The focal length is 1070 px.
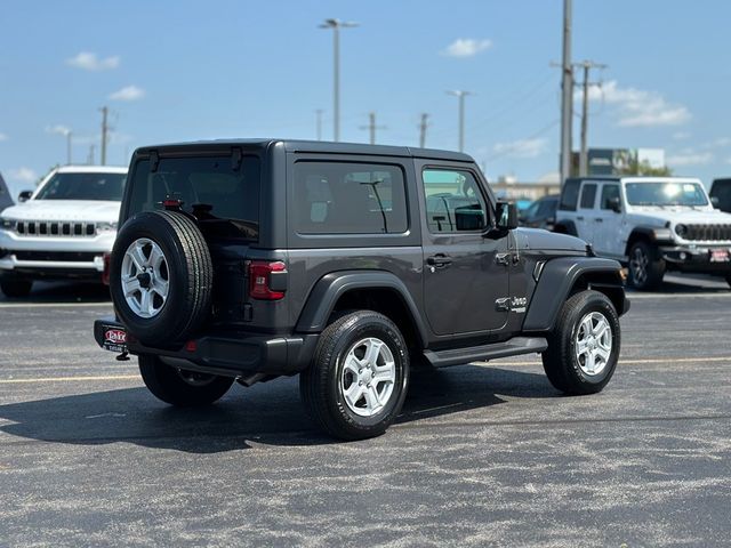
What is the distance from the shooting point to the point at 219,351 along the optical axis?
245 inches

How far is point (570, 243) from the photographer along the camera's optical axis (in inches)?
325

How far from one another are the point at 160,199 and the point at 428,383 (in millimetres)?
2828

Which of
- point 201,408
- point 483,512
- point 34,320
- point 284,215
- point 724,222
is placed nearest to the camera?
point 483,512

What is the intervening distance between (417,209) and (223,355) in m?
1.67

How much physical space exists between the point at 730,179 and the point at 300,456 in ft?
59.8

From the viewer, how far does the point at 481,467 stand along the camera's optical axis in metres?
5.92

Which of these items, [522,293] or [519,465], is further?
[522,293]

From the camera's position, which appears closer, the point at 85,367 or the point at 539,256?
the point at 539,256

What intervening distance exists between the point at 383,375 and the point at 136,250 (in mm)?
1691

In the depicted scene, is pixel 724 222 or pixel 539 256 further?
pixel 724 222

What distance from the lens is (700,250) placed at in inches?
665

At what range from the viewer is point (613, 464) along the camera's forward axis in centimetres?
598

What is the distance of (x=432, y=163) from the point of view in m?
7.24

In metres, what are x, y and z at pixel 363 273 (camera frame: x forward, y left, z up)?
(6.51, 0.01, 0.00)

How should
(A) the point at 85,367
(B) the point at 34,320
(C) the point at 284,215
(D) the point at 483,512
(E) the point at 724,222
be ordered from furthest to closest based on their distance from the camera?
(E) the point at 724,222 > (B) the point at 34,320 > (A) the point at 85,367 > (C) the point at 284,215 > (D) the point at 483,512

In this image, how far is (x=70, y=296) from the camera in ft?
52.3

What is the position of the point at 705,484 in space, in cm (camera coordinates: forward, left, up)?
(558, -178, -110)

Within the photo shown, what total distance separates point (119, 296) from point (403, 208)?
1.89 m

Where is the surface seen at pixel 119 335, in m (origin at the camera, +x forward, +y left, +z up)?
(6.91, 1.59, -0.40)

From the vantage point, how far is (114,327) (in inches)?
274

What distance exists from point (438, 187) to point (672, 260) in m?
10.7

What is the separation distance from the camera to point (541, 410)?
24.7 ft
